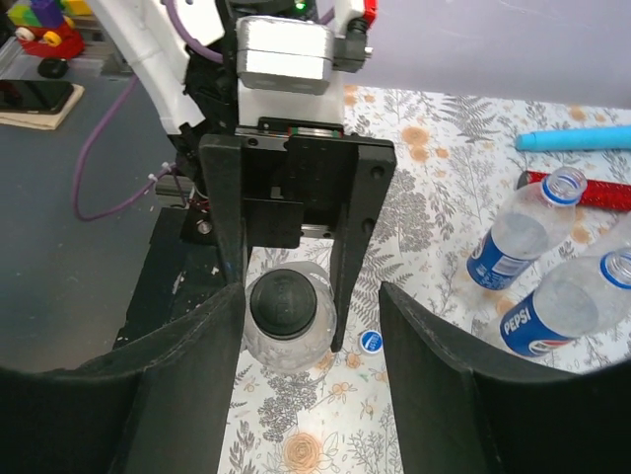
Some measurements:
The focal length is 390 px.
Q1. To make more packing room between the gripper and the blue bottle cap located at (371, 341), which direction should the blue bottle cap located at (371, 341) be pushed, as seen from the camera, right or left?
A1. right

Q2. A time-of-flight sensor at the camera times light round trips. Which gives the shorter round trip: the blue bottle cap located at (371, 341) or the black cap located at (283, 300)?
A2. the black cap

